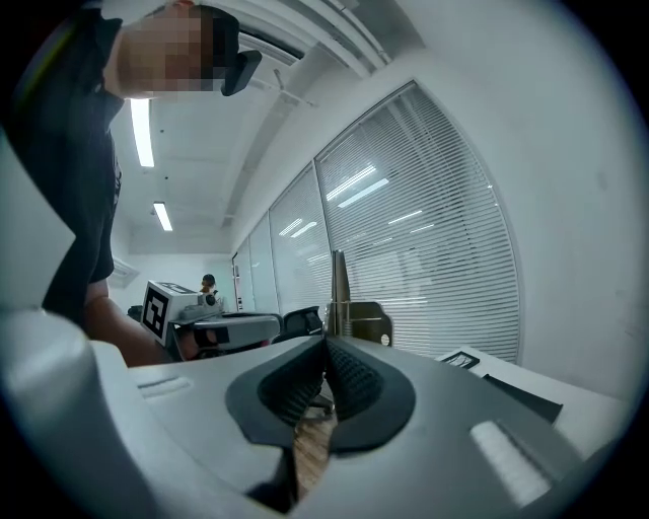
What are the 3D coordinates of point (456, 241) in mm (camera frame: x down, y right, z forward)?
(-74, 649, 610)

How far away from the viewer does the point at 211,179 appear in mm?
2563

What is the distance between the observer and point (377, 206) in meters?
0.94

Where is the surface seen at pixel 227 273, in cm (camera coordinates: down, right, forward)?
(47.6, -280.1, 405.5)

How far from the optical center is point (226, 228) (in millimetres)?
4276

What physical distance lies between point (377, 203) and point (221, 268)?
14.928ft

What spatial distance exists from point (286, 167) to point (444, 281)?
1995 mm

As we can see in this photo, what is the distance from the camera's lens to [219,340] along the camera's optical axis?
131 millimetres

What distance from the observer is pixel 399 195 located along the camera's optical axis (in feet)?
2.71

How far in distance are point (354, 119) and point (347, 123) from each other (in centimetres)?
7.7

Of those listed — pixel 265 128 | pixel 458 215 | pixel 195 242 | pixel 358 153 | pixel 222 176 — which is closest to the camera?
pixel 458 215

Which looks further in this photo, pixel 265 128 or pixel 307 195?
pixel 265 128

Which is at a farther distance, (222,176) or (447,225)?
(222,176)

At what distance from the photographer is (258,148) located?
2.25 metres

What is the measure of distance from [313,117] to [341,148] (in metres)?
0.72

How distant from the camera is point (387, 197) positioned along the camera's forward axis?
2.882 feet

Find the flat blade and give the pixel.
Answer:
(337,288)

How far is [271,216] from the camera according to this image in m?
2.11
